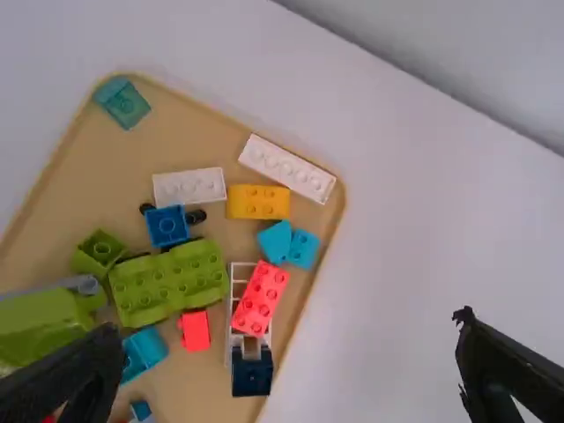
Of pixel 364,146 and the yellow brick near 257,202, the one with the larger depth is pixel 364,146.
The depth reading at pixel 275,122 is 36 cm.
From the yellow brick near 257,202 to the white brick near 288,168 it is 5 cm.
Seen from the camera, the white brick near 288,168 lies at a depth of 34 cm.
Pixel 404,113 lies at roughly 39 cm from the camera.
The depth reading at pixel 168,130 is 33 cm.
